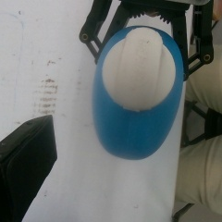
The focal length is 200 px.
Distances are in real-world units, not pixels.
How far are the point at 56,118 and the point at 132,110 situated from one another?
28.6 centimetres

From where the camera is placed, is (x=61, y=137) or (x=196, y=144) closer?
(x=61, y=137)

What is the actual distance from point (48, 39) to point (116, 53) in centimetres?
31.7

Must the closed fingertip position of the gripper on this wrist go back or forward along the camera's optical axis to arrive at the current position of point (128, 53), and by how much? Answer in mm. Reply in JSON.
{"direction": "back", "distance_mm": 23}

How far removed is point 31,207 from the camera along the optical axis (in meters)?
0.362

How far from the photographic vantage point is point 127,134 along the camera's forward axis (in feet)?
0.370

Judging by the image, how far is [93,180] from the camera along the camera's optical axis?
1.150 ft

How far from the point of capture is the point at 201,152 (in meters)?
0.479

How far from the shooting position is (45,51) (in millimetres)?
370

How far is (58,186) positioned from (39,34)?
27.7 centimetres

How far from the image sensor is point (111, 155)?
349 millimetres

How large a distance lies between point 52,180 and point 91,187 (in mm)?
71

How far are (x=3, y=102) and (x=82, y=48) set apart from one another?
176mm

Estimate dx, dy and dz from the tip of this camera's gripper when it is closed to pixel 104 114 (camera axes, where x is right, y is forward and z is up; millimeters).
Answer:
(-20, 0, 5)

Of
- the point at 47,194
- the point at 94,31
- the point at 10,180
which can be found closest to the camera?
the point at 10,180

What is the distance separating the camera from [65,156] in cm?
35.8

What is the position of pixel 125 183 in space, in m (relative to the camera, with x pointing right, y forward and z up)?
(0.025, 0.343, -0.125)

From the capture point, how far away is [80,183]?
0.353 metres

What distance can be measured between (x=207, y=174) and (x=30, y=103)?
405 millimetres

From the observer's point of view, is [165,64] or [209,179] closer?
[165,64]

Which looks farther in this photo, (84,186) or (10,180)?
(84,186)

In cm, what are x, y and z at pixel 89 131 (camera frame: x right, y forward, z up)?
(-3.8, 35.5, -3.7)

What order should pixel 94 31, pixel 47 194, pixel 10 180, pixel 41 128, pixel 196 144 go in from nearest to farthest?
pixel 10 180 < pixel 41 128 < pixel 94 31 < pixel 47 194 < pixel 196 144

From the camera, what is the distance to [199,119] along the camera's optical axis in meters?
0.933

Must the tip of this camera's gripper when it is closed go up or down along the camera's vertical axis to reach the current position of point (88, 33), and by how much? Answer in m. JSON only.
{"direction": "up", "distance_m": 0.068}

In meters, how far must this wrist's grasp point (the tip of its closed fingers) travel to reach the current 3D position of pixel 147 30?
0.048

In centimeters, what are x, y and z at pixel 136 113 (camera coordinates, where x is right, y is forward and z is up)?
(1.3, 10.1, -0.1)
